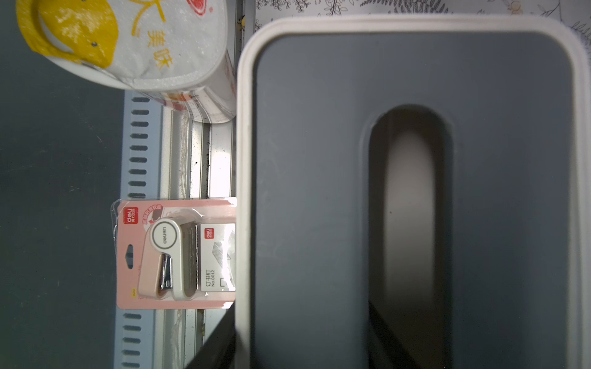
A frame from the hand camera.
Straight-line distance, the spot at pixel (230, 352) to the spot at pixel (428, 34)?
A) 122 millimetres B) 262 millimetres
A
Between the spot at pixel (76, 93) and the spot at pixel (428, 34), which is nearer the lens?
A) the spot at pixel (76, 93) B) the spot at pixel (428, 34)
B
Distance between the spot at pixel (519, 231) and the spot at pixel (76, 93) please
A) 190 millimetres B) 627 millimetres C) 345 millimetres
C
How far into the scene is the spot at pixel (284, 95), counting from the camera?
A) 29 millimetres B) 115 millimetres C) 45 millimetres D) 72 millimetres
D
